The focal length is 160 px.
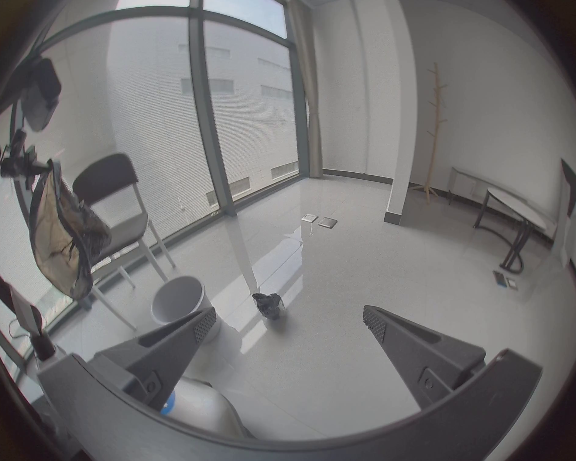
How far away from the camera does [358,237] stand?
107.0cm

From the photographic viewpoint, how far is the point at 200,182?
1.286 meters

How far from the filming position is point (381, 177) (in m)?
2.069

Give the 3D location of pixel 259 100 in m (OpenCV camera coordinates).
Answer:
(-0.322, -1.496, 1.478)

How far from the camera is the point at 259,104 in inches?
59.10

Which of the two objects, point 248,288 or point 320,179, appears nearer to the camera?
point 248,288

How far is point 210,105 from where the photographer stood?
971mm

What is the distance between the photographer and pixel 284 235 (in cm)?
115.7

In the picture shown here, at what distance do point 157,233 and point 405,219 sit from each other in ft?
6.340

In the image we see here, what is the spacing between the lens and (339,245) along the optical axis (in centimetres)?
101.7

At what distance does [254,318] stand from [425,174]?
2529 millimetres

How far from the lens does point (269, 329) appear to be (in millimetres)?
595

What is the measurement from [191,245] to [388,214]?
64.01 inches

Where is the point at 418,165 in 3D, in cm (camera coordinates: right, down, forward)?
(176.1, -87.3, 164.2)

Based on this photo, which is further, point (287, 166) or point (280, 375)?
point (287, 166)

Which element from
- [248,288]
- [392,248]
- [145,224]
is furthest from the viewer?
[392,248]

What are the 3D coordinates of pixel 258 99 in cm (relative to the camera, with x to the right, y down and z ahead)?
(-33.9, -148.9, 145.4)

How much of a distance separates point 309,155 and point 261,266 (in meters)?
1.982

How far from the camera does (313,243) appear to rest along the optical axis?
1054 millimetres

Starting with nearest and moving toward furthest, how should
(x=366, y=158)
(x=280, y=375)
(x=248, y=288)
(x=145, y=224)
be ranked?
(x=280, y=375) → (x=145, y=224) → (x=248, y=288) → (x=366, y=158)

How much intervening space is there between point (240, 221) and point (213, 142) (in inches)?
28.28

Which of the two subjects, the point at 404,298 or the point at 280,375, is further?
the point at 404,298

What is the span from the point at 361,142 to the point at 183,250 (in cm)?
255.8
